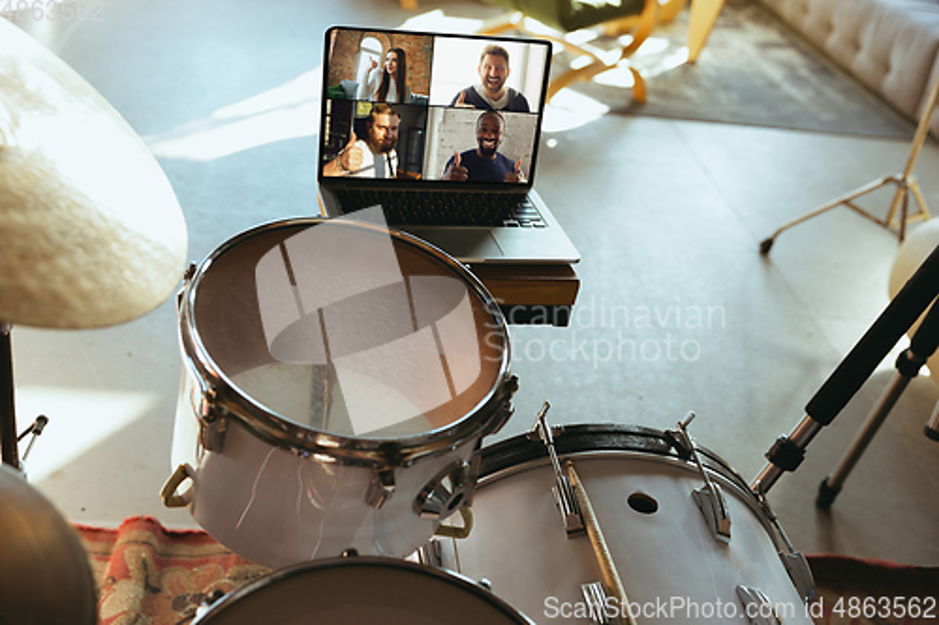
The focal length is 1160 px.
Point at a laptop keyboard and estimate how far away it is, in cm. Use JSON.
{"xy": [446, 207], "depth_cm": 160.4}
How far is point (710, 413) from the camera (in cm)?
199.3
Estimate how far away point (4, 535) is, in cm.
81.9
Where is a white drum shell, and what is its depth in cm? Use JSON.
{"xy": [633, 541], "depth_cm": 118.0}
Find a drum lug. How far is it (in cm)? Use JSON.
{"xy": [558, 477], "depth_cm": 121.6}
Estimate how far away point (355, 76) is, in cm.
156.2
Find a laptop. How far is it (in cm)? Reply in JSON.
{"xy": [440, 139], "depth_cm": 161.7}
